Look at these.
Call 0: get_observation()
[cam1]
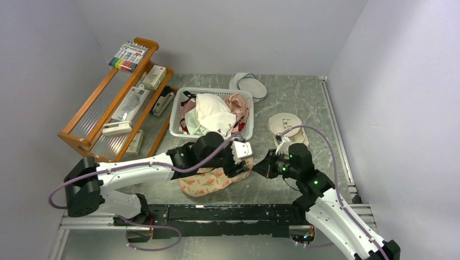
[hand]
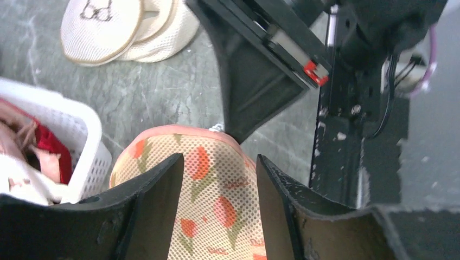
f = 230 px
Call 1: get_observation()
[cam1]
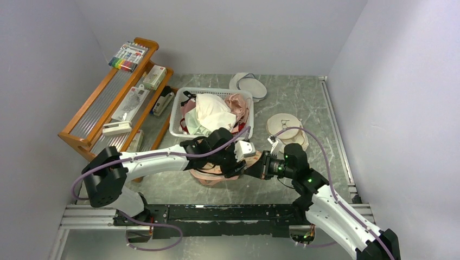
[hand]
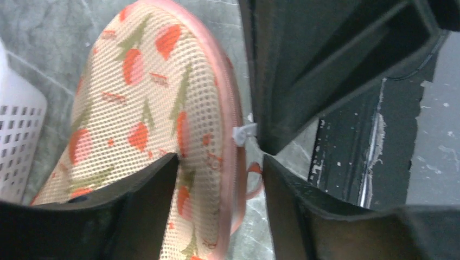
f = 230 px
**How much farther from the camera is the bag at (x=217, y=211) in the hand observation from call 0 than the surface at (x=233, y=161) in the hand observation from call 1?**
7.2 centimetres

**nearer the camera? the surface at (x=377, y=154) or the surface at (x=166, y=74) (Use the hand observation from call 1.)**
The surface at (x=166, y=74)

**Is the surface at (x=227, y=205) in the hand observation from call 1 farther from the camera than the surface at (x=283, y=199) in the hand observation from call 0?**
Yes

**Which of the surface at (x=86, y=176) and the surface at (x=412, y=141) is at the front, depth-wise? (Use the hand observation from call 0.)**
The surface at (x=86, y=176)

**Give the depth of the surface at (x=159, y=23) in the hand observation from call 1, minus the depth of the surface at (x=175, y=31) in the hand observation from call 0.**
-21.0 centimetres

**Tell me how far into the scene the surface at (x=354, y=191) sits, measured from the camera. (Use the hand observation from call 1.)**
25.8 centimetres

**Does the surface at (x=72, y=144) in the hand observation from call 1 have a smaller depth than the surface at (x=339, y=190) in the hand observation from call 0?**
Yes

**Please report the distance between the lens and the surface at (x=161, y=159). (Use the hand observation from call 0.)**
20.0 centimetres

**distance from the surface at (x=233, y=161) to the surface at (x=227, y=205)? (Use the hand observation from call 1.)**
2.2 centimetres

